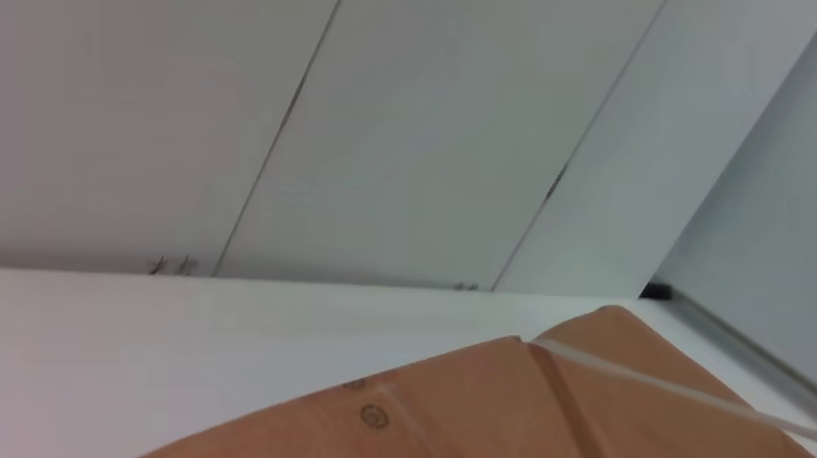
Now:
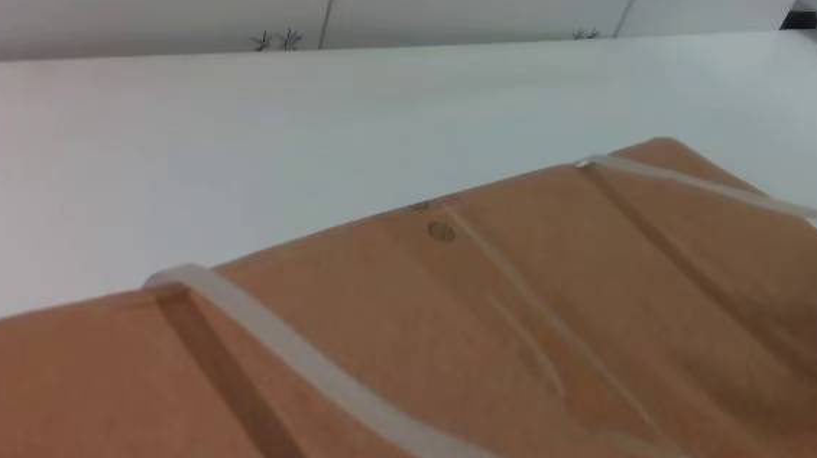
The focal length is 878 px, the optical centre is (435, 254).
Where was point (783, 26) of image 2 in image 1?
[641, 295]
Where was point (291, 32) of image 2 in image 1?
[188, 258]
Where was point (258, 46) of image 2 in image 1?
[153, 269]
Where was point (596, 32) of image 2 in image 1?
[476, 285]
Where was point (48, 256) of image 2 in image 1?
out of view
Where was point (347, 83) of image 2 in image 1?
[236, 313]
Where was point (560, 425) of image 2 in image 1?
out of view
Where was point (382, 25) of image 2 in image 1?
[277, 259]
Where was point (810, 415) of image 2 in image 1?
out of view
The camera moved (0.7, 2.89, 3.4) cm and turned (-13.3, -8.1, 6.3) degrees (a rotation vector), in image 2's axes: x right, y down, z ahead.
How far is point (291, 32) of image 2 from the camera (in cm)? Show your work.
Same point in image 1: (188, 258)
Lens distortion: small
With the camera's turn undone = (188, 258) rotated by (13.3, 8.1, -6.3) degrees = (305, 74)
Parallax in y = 74 − 32 = 42 px
Pixels from centre = 74 − 254 = -180 px
Depth = (focal length × move down − pixels from centre × move ahead) / parallax = (878 × 2.89 − (-180) × 3.4) / 42 = (2537.42 − (-612)) / 42 = 3149.42 / 42 = 75.0 cm
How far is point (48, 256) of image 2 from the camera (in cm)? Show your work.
Same point in image 1: out of view, so can't triangulate
Depth ≈ 46.7 cm
